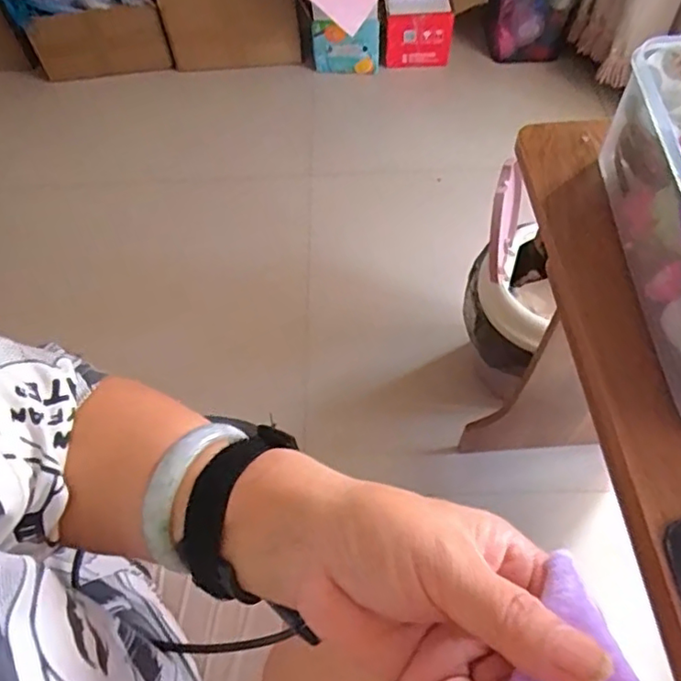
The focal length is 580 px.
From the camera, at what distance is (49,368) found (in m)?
0.312

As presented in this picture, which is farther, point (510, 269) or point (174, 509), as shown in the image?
point (510, 269)

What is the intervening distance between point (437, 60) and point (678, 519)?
5.049 feet

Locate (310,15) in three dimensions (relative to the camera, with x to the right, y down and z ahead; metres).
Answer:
(-0.075, -0.807, 1.383)

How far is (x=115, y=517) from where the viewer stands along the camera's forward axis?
0.300 meters

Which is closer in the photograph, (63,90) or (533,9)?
(533,9)

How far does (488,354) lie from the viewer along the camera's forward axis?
0.979m

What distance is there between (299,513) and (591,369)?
23.3 centimetres

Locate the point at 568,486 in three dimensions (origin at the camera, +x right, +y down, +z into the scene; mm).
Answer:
(411, 259, 1072)

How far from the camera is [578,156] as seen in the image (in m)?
0.460

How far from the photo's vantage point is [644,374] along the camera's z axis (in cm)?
36.9

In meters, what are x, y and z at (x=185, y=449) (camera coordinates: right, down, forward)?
(-0.073, 0.051, 0.281)

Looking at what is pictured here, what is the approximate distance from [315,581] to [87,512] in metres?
0.134

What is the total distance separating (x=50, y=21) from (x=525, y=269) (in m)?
1.454

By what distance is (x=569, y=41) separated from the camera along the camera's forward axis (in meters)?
1.496

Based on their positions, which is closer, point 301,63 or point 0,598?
point 0,598

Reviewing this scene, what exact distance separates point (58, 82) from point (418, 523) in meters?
2.019

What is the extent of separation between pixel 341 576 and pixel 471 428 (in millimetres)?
817

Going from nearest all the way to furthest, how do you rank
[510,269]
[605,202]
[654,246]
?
[654,246]
[605,202]
[510,269]

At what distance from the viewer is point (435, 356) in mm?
1235

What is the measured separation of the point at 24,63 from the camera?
5.627 ft

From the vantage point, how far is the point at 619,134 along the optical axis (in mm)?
408

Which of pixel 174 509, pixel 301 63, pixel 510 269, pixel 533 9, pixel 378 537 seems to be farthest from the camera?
pixel 301 63
